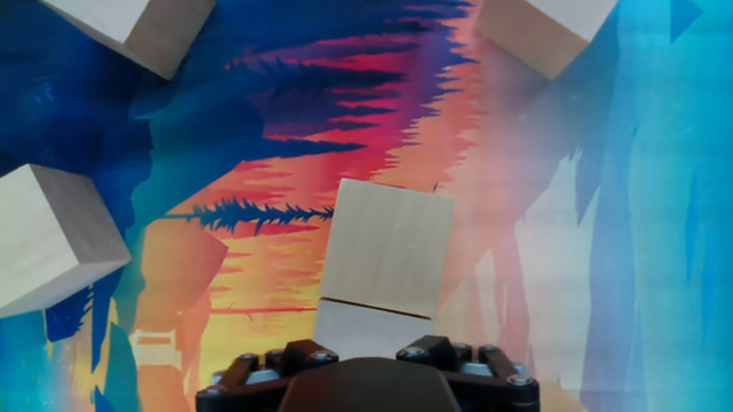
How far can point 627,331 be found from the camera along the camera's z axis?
0.313m

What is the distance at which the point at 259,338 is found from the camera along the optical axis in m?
0.314

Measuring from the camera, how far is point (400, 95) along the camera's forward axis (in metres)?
0.320

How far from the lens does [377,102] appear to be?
0.320 metres

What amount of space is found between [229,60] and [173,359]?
18.7 centimetres

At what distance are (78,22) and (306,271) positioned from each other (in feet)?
0.598

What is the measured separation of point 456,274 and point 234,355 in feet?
0.471

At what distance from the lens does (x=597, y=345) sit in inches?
12.32

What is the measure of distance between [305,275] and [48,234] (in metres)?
0.136

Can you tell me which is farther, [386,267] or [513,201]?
[513,201]

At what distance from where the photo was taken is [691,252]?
12.41 inches

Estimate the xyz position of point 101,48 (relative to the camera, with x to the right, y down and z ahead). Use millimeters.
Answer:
(-167, -102, 321)

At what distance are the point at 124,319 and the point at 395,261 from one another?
0.177 metres

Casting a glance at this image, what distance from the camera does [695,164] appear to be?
317 mm

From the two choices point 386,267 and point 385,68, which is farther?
point 385,68

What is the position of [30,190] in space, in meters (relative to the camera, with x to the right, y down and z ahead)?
(-0.172, -0.011, 0.261)

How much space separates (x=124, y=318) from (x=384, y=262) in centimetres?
17.1

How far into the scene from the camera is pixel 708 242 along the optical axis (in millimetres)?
315

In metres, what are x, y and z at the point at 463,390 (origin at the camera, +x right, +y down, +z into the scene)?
(0.024, 0.046, 0.134)

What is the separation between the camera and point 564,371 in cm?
31.2
